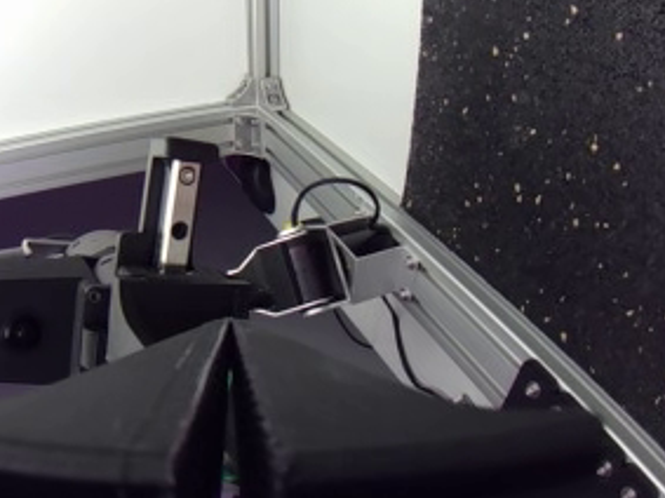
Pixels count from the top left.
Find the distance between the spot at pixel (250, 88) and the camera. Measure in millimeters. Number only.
792
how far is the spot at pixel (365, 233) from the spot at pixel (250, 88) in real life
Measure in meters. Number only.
0.38
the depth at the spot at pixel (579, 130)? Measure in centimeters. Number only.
33
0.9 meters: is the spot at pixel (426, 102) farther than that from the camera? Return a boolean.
False
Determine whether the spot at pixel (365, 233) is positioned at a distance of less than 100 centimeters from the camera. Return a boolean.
True
